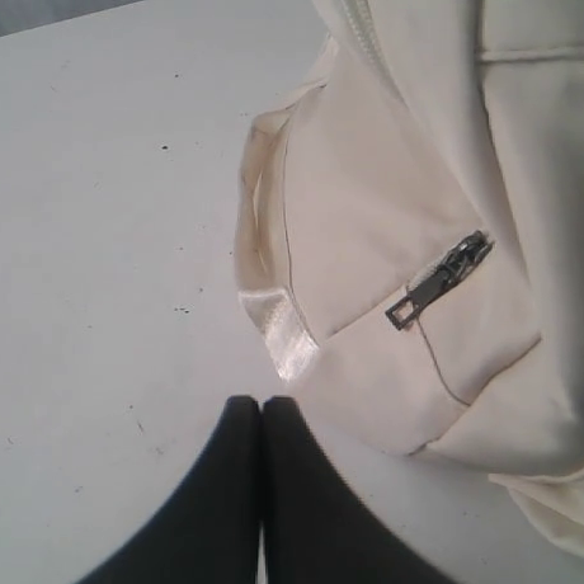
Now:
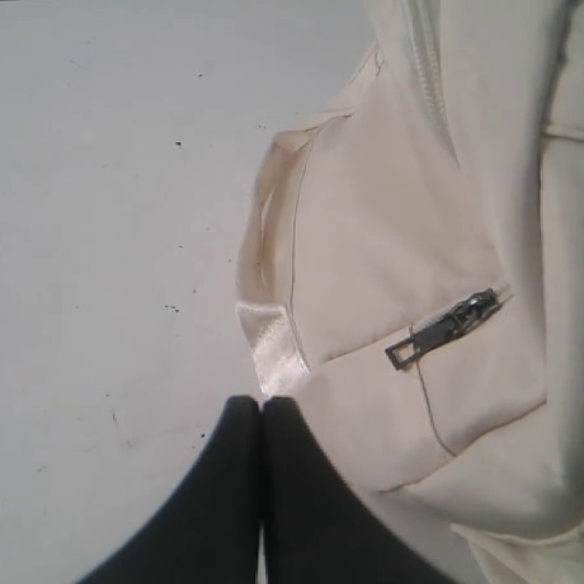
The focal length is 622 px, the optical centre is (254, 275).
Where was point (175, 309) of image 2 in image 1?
[183, 310]
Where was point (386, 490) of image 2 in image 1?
[413, 452]
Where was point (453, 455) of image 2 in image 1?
[467, 405]
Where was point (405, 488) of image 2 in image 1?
[429, 446]
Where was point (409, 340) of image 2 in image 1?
[406, 299]
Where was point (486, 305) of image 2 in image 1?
[477, 248]
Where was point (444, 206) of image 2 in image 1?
[424, 156]
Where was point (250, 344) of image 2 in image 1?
[260, 331]
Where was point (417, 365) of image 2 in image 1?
[417, 321]
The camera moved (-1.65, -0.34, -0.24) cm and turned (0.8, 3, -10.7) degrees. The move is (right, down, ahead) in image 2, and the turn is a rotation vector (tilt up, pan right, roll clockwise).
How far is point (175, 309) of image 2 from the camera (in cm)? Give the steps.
In image 1: (183, 310)
Lens distortion: small
Corrected for the turn = (183, 310) rotated by (-0.8, -3, 10.7) degrees = (144, 302)
Disparity in x = 144 - 175 = -31 px
Pixels from centre = 144 - 254 = -110 px
Depth = (focal length * move right - pixels from centre * move ahead) / disparity = (622 * (-1.65) - (-110) * (-0.24)) / (-31) = (-1026.3 - 26.4) / (-31) = -1052.7 / (-31) = 34.0 cm
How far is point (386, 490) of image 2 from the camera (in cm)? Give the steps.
In image 1: (413, 452)
Lens distortion: small
Corrected for the turn = (413, 452) rotated by (-0.8, -3, 10.7) degrees = (344, 483)
Disparity in x = 344 - 386 = -42 px
Pixels from centre = 344 - 254 = 90 px
Depth = (focal length * move right - pixels from centre * move ahead) / disparity = (622 * (-1.65) - 90 * (-0.24)) / (-42) = (-1026.3 - (-21.6)) / (-42) = -1004.7 / (-42) = 23.9 cm
